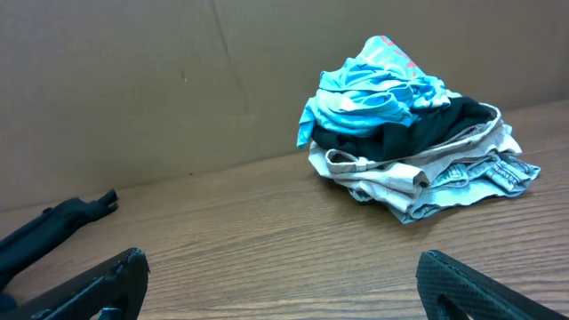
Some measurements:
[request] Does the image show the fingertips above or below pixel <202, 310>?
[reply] above
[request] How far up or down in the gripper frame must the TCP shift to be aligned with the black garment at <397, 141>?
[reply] down 0.052 m
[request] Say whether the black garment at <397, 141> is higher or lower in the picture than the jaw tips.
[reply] higher
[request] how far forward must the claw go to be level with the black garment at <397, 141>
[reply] 0.249 m
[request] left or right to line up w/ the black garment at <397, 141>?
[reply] right
